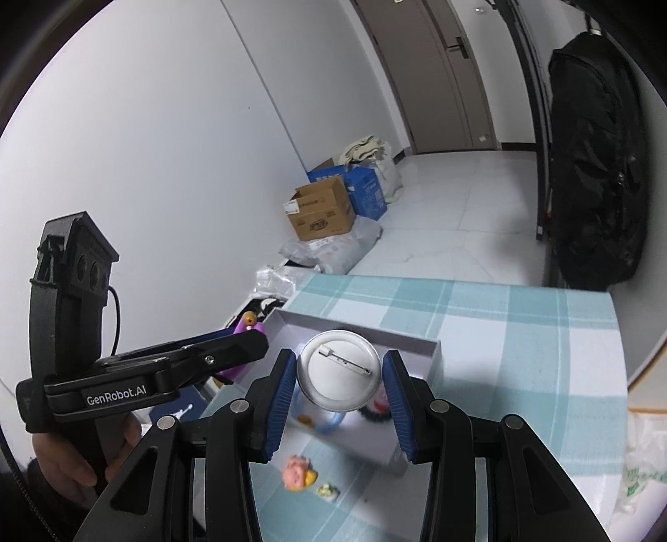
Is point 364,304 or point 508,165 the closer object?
point 364,304

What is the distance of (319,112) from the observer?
129.1cm

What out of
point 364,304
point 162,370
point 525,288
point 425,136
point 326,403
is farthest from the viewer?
point 425,136

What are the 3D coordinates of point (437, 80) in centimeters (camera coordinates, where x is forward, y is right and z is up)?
(154.1, 82.9, 178.8)

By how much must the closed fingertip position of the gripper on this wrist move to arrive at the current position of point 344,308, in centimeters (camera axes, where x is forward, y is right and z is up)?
(20.5, 0.3, 1.2)

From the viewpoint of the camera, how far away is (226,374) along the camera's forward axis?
0.149 meters

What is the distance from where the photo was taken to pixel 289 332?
0.293 meters

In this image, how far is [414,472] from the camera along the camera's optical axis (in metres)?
0.157

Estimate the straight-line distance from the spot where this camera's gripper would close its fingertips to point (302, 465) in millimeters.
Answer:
124

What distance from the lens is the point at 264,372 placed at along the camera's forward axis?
0.864 ft

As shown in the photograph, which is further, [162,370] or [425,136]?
[425,136]

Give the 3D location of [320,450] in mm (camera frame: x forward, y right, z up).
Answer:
(199, -18, -145)

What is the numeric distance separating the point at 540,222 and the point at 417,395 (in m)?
1.044

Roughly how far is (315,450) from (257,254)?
1034mm

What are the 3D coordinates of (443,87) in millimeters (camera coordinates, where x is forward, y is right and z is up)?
(1563, 879, 1731)

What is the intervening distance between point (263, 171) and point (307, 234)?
0.375m

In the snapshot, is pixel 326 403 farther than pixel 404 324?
No

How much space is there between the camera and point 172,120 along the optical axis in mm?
667

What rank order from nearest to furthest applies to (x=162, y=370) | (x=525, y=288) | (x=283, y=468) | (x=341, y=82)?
(x=162, y=370) → (x=283, y=468) → (x=525, y=288) → (x=341, y=82)

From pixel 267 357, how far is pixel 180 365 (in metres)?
0.178

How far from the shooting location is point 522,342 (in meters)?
0.199

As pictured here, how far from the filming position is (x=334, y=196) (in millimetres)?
1032

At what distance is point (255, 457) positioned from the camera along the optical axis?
6.3cm

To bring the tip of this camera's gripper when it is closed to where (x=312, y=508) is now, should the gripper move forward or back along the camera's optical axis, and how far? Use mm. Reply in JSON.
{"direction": "forward", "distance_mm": 26}

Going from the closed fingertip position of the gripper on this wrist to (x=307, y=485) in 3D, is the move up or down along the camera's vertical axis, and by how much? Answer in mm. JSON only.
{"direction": "down", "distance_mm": 130}

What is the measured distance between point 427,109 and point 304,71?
1248mm

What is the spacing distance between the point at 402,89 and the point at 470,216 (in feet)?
5.218
